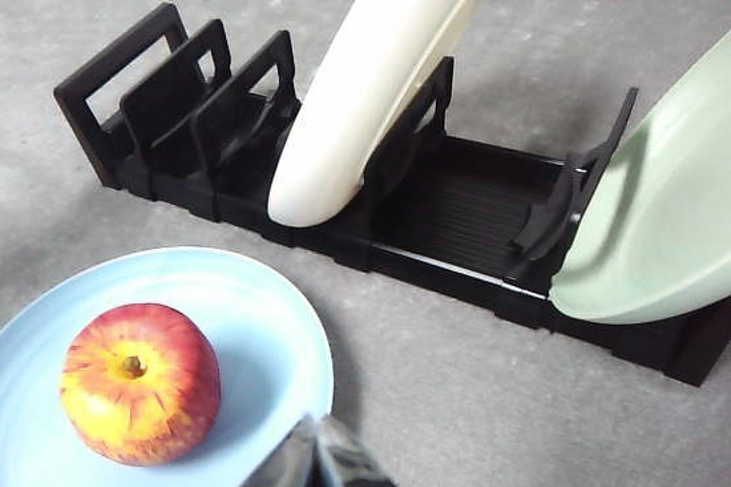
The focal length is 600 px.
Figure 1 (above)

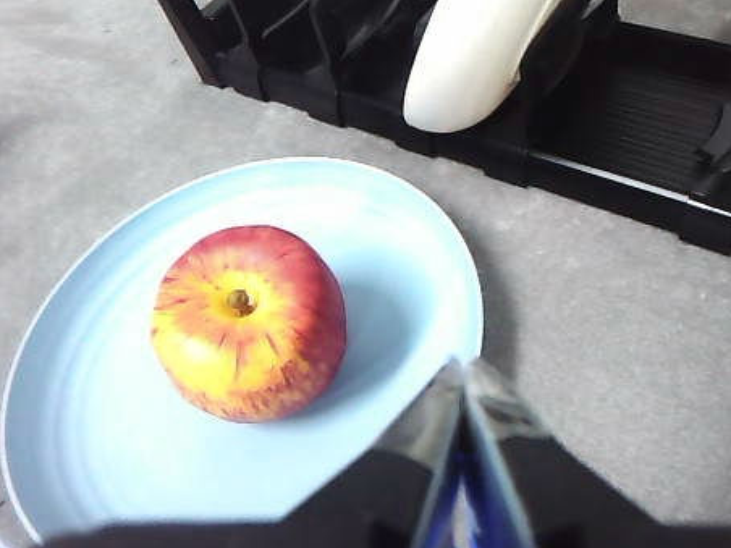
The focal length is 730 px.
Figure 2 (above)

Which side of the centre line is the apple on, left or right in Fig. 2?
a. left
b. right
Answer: a
